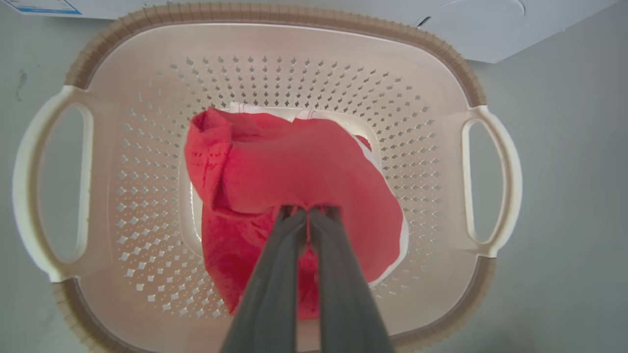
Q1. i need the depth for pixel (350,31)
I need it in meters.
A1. I'd estimate 0.181 meters.

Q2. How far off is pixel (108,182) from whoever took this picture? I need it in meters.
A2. Roughly 0.166 meters from the viewpoint.

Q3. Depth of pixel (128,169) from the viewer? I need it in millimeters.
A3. 189 millimeters or so.

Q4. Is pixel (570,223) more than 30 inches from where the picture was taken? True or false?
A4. false

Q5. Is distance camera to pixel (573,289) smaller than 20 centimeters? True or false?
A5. false

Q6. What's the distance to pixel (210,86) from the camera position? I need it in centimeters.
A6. Close to 24.2 centimeters.

